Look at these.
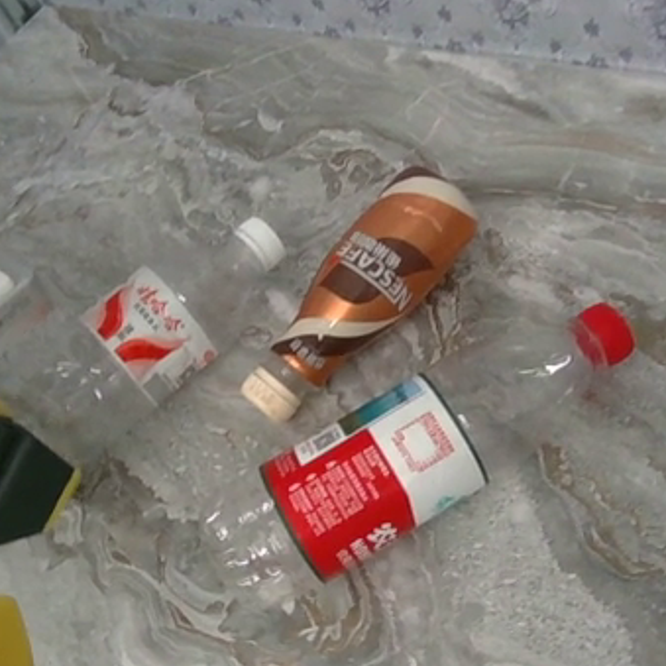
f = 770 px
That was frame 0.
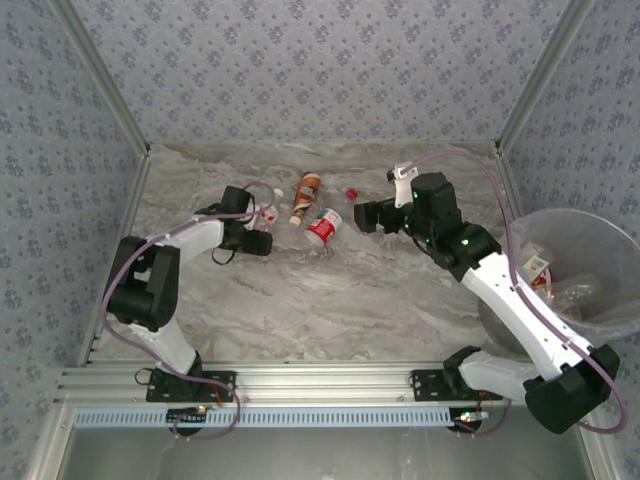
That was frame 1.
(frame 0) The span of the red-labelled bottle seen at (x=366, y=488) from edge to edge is 2.4 inches.
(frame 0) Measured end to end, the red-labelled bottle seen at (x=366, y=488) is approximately 8.9 inches.
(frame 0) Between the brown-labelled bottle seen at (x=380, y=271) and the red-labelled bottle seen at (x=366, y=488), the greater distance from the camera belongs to the brown-labelled bottle.
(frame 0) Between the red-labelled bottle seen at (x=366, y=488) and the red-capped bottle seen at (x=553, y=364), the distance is 5.2 inches.
